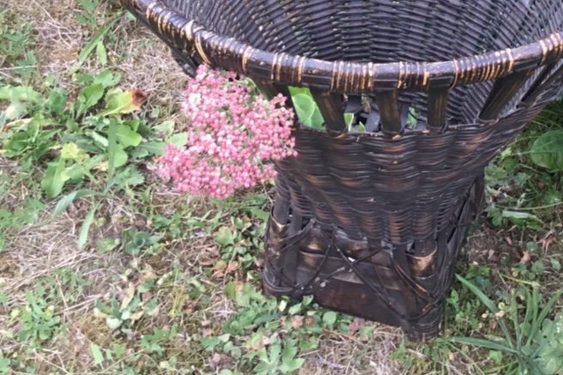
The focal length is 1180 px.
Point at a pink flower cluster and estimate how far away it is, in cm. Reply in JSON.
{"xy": [227, 138], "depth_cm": 77.0}
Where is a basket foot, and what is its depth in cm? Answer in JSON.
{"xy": [367, 267], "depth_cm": 105.6}
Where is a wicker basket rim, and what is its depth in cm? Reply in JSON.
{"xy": [390, 69], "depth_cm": 74.9}
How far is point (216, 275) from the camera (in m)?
1.162
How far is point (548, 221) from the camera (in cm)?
120.5
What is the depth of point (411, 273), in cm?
103.6
